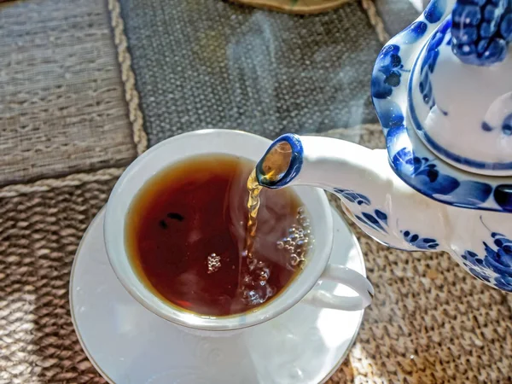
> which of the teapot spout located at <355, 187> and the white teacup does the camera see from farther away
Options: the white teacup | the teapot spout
the white teacup
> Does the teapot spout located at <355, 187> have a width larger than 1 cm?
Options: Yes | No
Yes
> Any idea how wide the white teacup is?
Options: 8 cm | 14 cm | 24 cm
8 cm
